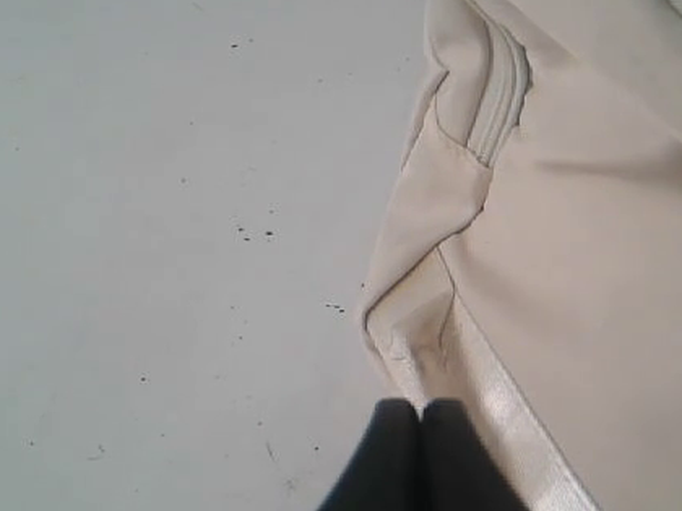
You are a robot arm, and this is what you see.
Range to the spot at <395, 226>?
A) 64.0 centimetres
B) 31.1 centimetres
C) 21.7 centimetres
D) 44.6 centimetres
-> B
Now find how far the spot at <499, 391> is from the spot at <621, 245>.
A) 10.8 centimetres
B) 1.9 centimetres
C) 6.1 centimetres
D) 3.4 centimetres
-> C
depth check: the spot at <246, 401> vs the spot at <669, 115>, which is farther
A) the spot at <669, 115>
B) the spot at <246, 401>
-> B
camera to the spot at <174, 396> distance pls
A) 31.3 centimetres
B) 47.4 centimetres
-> A
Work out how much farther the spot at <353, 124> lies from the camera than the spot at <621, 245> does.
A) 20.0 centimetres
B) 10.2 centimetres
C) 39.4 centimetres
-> A
